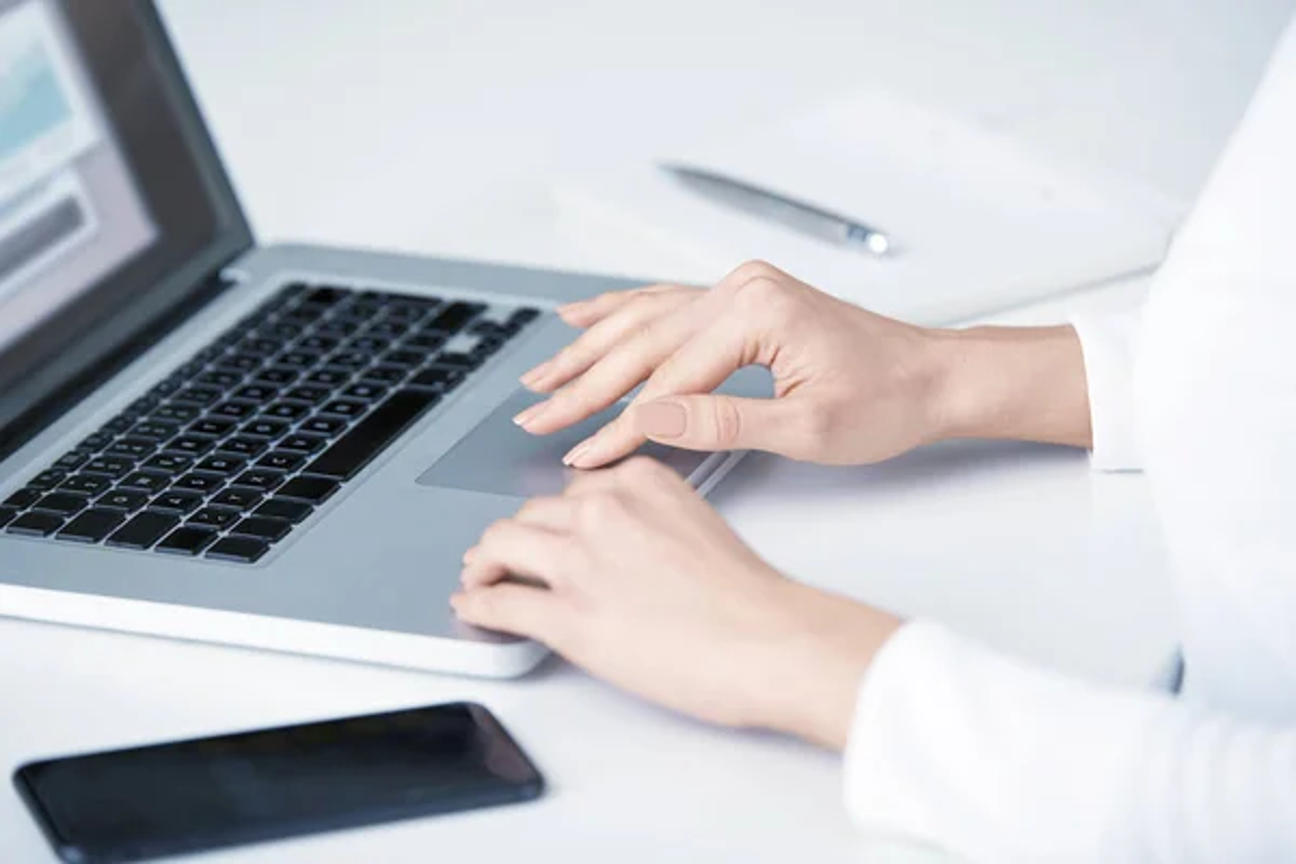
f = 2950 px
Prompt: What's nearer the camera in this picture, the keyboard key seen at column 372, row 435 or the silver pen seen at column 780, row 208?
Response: the keyboard key

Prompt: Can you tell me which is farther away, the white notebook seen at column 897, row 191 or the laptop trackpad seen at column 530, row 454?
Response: the white notebook

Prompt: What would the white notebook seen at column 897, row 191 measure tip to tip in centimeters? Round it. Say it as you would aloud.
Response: twenty-seven centimetres

